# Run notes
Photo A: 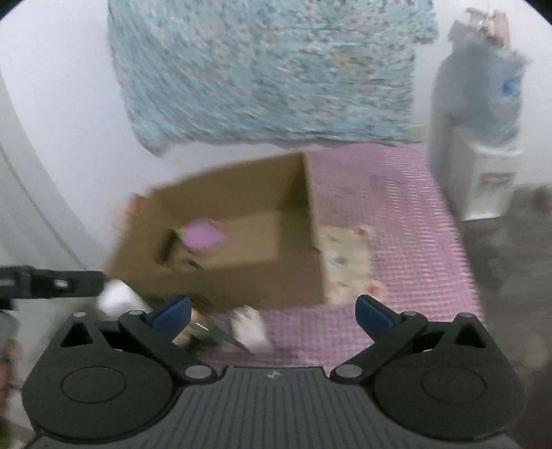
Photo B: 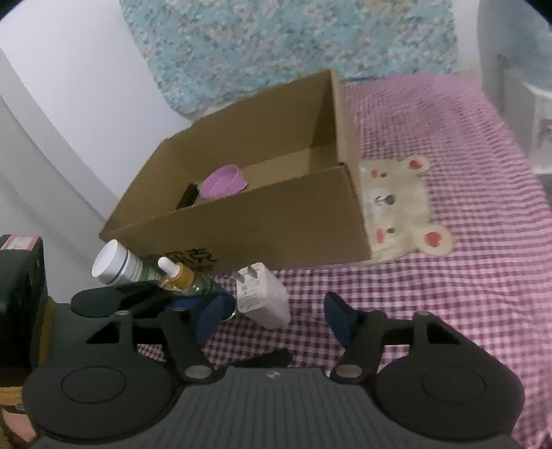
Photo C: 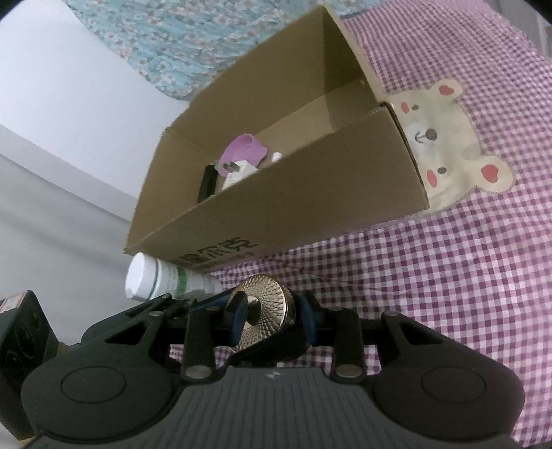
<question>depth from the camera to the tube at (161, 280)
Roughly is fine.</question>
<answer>Looks like 9 in.</answer>
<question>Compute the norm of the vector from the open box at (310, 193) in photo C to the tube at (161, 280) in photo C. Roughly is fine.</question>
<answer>I get 7 in.</answer>
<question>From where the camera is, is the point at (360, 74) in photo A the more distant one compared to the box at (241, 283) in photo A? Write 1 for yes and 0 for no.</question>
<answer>1</answer>
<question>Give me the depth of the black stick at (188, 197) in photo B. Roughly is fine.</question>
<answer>It's 17 in away.</answer>
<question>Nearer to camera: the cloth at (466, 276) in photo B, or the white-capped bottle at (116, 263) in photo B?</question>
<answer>The closer one is the cloth.</answer>
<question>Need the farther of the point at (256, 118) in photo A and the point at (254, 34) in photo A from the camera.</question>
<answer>The point at (256, 118) in photo A is the more distant one.</answer>
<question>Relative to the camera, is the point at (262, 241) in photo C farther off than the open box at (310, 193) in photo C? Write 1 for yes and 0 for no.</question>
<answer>1</answer>
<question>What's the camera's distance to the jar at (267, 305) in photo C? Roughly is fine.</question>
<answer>Roughly 5 in.</answer>
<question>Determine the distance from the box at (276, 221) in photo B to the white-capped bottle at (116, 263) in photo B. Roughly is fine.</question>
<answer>roughly 7 in</answer>
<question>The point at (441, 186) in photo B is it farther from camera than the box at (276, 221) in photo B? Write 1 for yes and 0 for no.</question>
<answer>1</answer>
